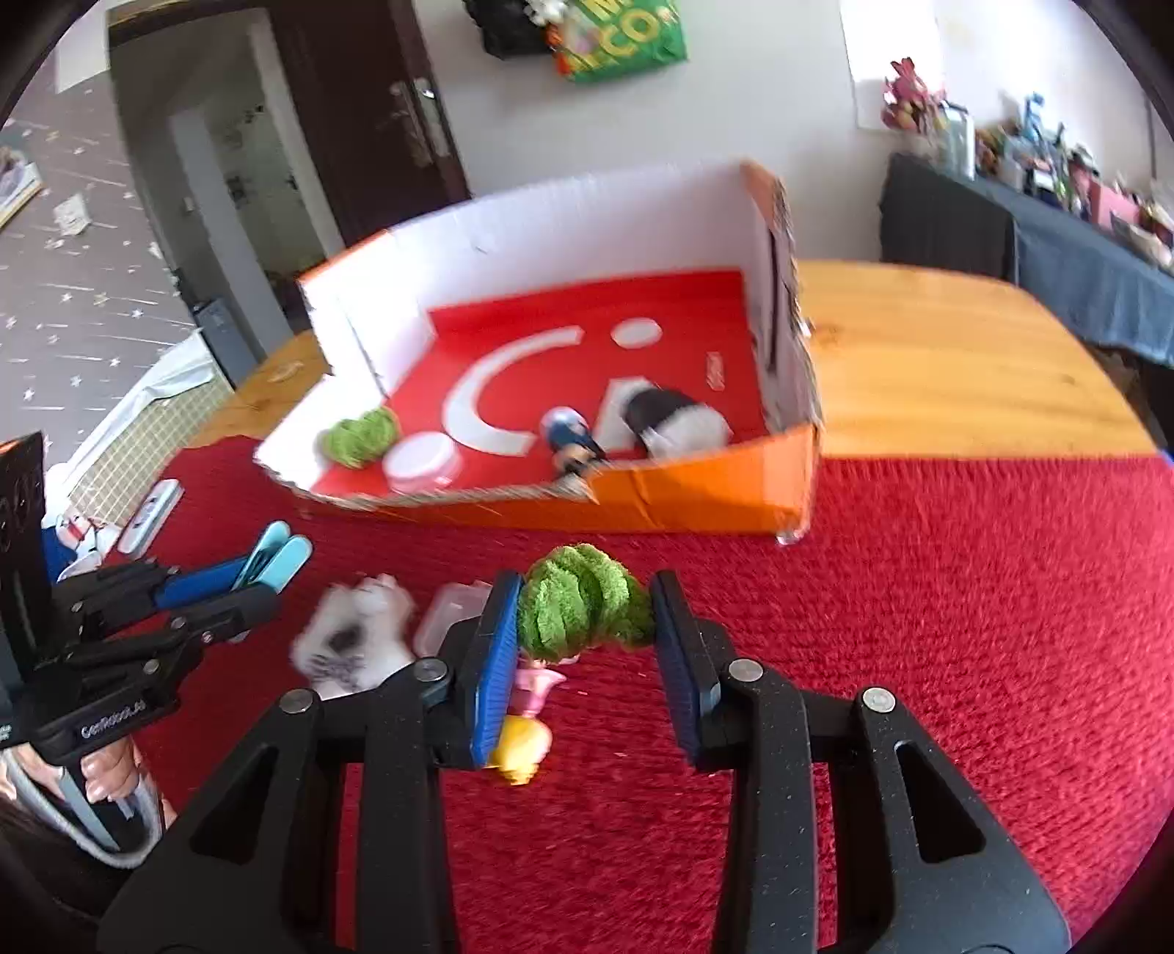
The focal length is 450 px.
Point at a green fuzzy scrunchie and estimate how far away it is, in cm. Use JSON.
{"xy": [584, 606], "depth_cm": 10.7}
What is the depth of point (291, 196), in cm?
328.4
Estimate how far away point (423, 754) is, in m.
0.057
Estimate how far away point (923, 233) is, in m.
0.708
